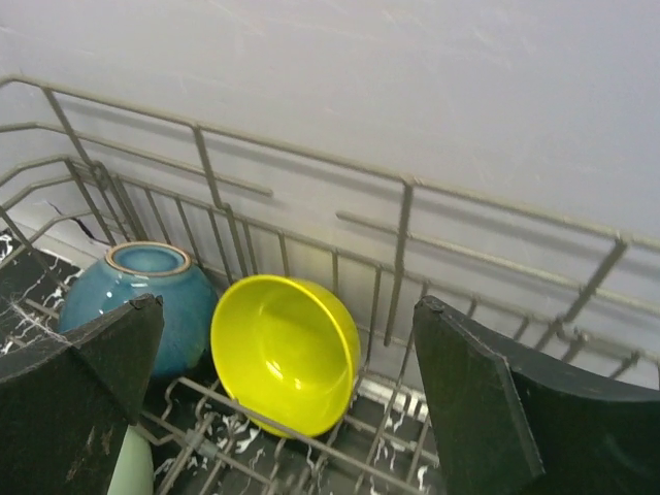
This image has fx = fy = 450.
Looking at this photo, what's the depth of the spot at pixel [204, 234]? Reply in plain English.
It's 13.4 in away.
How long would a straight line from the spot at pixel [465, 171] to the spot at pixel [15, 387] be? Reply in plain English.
About 7.5 in apart.
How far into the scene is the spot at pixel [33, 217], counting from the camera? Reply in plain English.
About 18.7 in.
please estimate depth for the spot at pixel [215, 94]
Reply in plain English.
Close to 9.5 in.
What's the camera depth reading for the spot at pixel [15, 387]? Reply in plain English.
That's 2.8 in.
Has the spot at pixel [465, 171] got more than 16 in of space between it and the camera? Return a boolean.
false
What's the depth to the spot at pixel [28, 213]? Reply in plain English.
It's 18.7 in away.
